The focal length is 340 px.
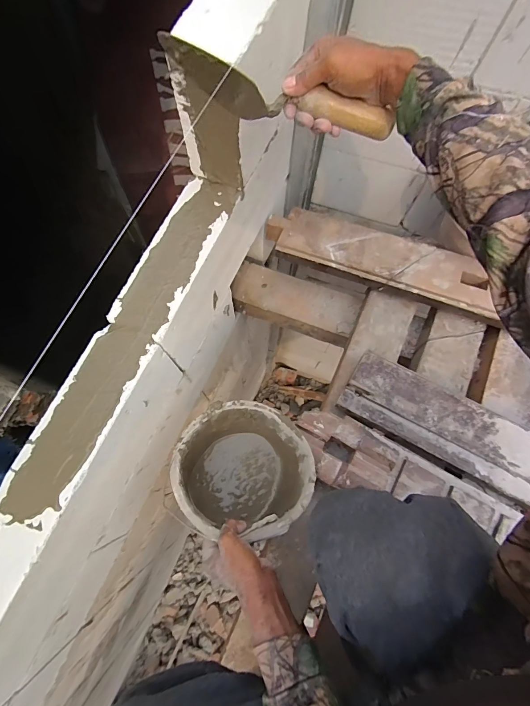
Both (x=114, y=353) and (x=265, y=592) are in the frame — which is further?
(x=114, y=353)

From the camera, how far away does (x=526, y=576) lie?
0.762 feet

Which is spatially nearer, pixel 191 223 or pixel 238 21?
pixel 238 21

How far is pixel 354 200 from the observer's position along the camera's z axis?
102.9cm

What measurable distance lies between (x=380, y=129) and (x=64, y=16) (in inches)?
45.14

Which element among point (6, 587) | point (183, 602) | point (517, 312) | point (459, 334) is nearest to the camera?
point (517, 312)

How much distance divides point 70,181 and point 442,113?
138.7cm

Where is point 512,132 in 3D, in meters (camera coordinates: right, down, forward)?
(0.217, -0.195, 0.319)

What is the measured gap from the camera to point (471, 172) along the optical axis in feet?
1.083

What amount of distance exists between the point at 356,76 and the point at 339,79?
1.8 centimetres

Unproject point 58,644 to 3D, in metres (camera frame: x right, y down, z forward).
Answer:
(-0.404, 0.569, 0.613)

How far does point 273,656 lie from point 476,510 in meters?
0.446

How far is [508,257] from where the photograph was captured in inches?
12.21

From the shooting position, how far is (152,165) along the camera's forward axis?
4.488 ft

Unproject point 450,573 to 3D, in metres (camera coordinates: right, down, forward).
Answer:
(0.151, 0.183, 0.288)

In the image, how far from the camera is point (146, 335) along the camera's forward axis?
50.2 cm

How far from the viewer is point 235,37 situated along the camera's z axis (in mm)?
403

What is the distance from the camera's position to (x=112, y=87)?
109.9 centimetres

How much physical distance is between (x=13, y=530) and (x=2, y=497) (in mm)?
46

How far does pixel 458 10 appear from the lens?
1.930 ft

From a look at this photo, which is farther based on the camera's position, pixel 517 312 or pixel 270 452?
pixel 270 452

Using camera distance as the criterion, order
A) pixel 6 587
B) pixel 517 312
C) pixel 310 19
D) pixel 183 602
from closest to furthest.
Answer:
pixel 517 312, pixel 6 587, pixel 310 19, pixel 183 602

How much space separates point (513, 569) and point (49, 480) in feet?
1.640
